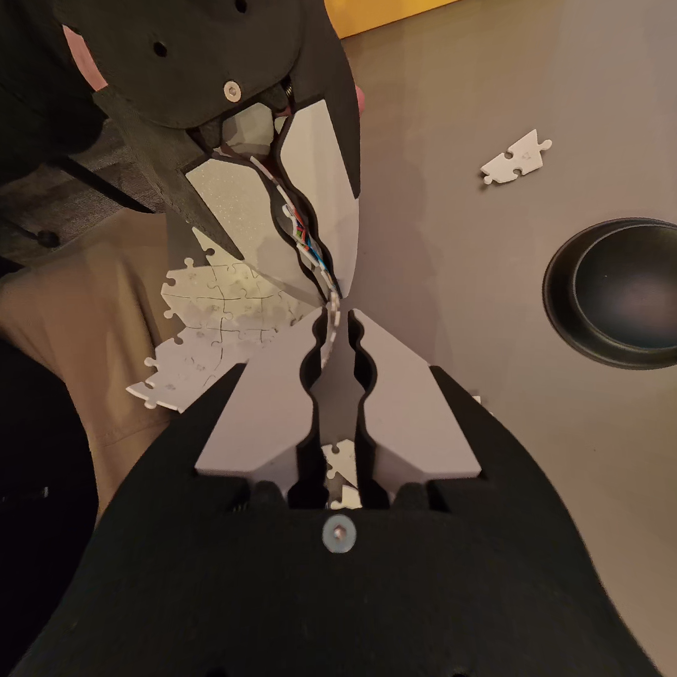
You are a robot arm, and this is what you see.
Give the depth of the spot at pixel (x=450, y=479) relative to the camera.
63 mm
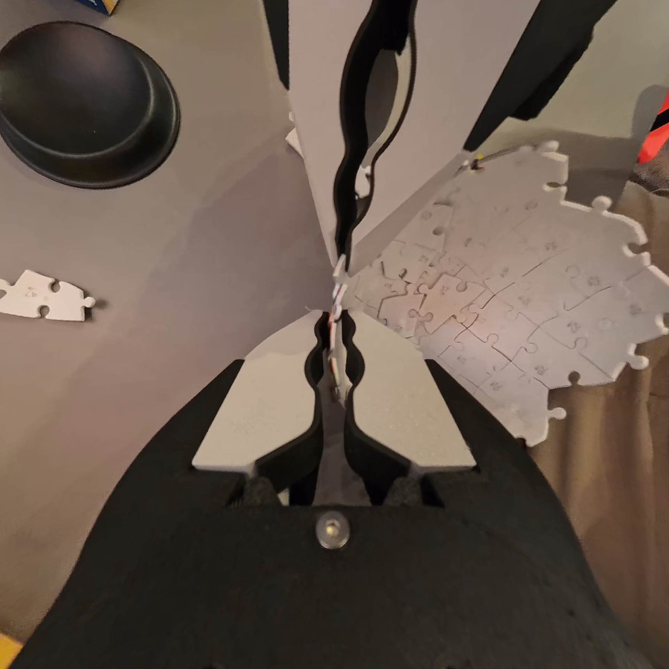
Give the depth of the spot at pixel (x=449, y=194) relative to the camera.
139 mm
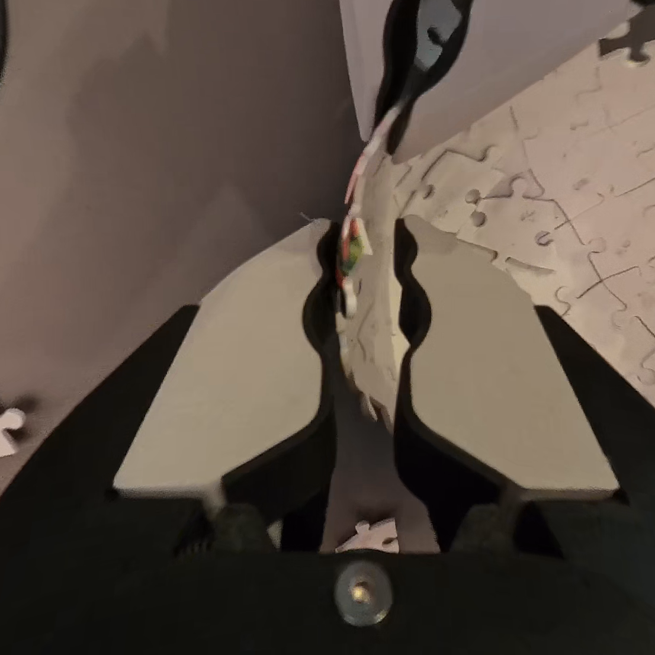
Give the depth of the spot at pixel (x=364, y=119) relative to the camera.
111 mm
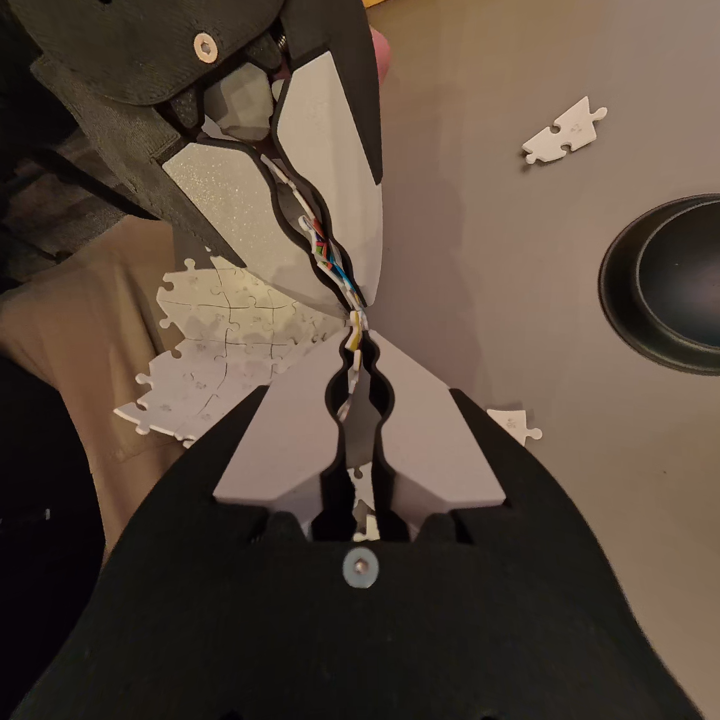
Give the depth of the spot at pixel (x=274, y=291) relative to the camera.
188 mm
